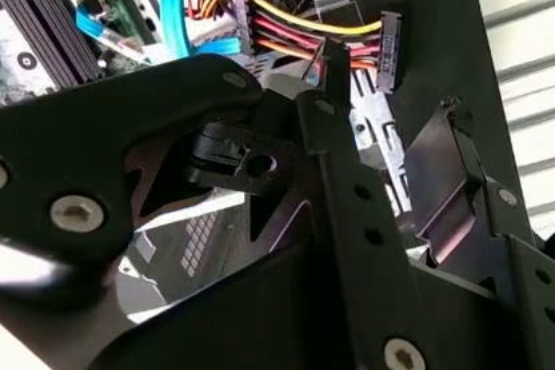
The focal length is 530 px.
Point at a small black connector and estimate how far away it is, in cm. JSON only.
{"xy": [392, 20], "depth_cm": 15.0}
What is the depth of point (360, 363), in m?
0.061
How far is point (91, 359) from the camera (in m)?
0.061
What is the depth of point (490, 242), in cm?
10.4
